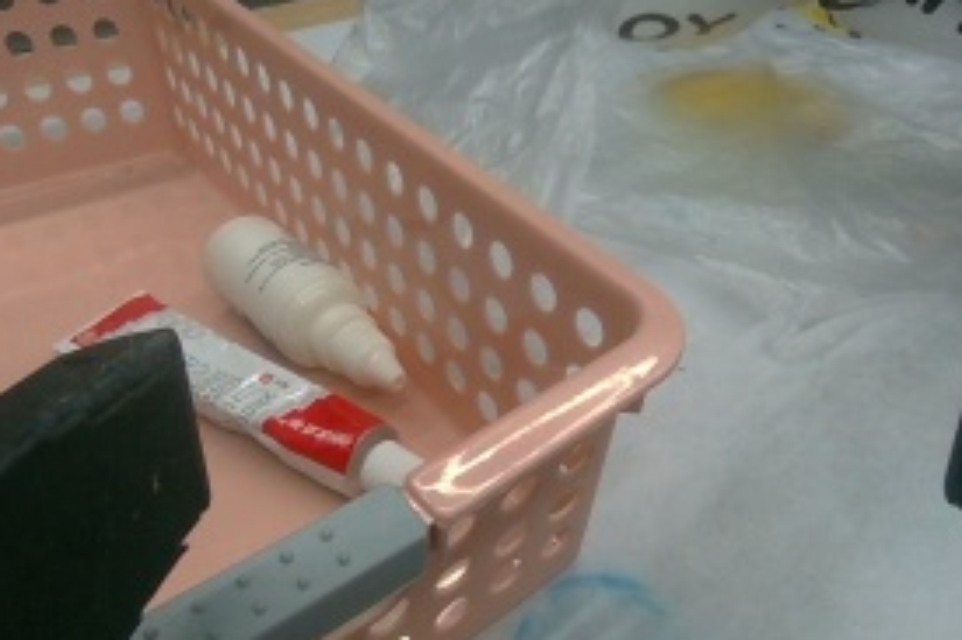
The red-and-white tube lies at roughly 20.1 centimetres from the camera.
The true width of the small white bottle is 2.9 centimetres.
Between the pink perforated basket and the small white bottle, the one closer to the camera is the small white bottle.
